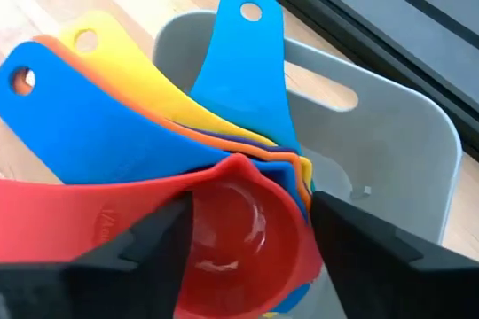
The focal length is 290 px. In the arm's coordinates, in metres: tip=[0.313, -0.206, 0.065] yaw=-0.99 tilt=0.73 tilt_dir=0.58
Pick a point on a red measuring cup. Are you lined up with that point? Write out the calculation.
Red measuring cup: pixel (230, 232)
Spot straight below the gripper: (255, 208)
Error right in the image ≈ -0.010 m
Error up in the image ≈ -0.009 m
Image right, in the arm's axes = (cos(yaw), sin(yaw)) = (cos(-0.99), sin(-0.99)) = (0.549, -0.836)
Image up, in the arm's axes = (-sin(yaw), cos(yaw)) = (0.836, 0.549)
Move = error right × image right + error up × image up = -0.010 × (0.549, -0.836) + (-0.009) × (0.836, 0.549) = (-0.013, 0.003) m
Target = tip + move = (0.313, -0.206) + (-0.013, 0.003) = (0.300, -0.203) m
Length of the move = √((-0.013)² + 0.003²) = 0.013 m
Lined up (within 0.02 m)? 0.013 < 0.02, so yes
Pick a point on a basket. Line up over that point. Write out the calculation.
Basket: pixel (389, 124)
Spot straight below the gripper: (255, 208)
Error right in the image ≈ 0.066 m
Error up in the image ≈ 0.042 m
Image right, in the arm's axes = (cos(yaw), sin(yaw)) = (cos(-0.99), sin(-0.99)) = (0.549, -0.836)
Image up, in the arm's axes = (-sin(yaw), cos(yaw)) = (0.836, 0.549)
Move = error right × image right + error up × image up = 0.066 × (0.549, -0.836) + 0.042 × (0.836, 0.549) = (0.071, -0.032) m
Target = tip + move = (0.313, -0.206) + (0.071, -0.032) = (0.384, -0.238) m
Length of the move = √(0.071² + (-0.032)²) = 0.078 m
Already lined up (within 0.02 m)? 0.078 ≥ 0.02, so no
